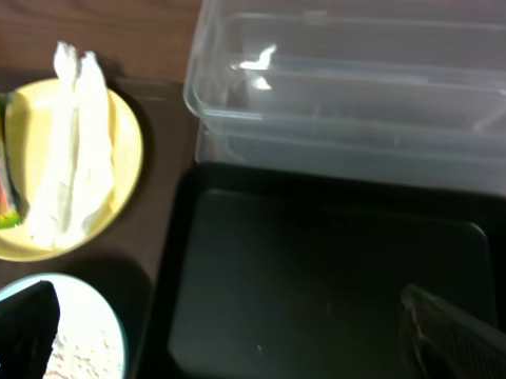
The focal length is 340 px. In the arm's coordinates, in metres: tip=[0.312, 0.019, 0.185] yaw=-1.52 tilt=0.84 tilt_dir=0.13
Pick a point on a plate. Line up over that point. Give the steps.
Plate: pixel (6, 243)
Spot straight below the gripper: (243, 328)
Error right in the picture ≈ -0.208 m
Error up in the picture ≈ 0.069 m
Picture right, in the arm's axes = (cos(yaw), sin(yaw)) = (cos(-1.52), sin(-1.52)) = (0.051, -0.999)
Picture up, in the arm's axes = (-sin(yaw), cos(yaw)) = (0.999, 0.051)
Move = error right * picture right + error up * picture up = -0.208 * (0.051, -0.999) + 0.069 * (0.999, 0.051) = (0.058, 0.211) m
Goal = tip + move = (0.312, 0.019) + (0.058, 0.211) = (0.370, 0.230) m
Distance to move = sqrt(0.058^2 + 0.211^2) = 0.219 m
Lined up to begin with (within 0.02 m)? 0.219 >= 0.02, so no
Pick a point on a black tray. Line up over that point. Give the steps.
Black tray: pixel (296, 248)
Spot straight below the gripper: (243, 328)
Error right in the picture ≈ 0.046 m
Error up in the picture ≈ 0.063 m
Picture right, in the arm's axes = (cos(yaw), sin(yaw)) = (cos(-1.52), sin(-1.52)) = (0.051, -0.999)
Picture up, in the arm's axes = (-sin(yaw), cos(yaw)) = (0.999, 0.051)
Move = error right * picture right + error up * picture up = 0.046 * (0.051, -0.999) + 0.063 * (0.999, 0.051) = (0.065, -0.043) m
Goal = tip + move = (0.312, 0.019) + (0.065, -0.043) = (0.377, -0.024) m
Distance to move = sqrt(0.065^2 + (-0.043)^2) = 0.078 m
Lined up to begin with (within 0.02 m)? 0.078 >= 0.02, so no
